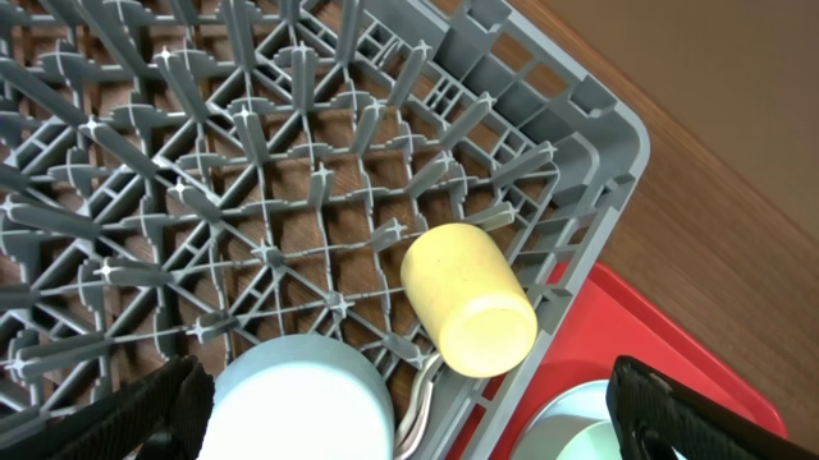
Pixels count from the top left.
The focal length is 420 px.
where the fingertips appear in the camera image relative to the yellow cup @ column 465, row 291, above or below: below
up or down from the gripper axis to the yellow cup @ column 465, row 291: down
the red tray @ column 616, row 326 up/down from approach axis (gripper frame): down: 16.9 cm
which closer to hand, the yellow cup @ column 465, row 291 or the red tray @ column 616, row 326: yellow cup
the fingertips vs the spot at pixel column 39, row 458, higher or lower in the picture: higher
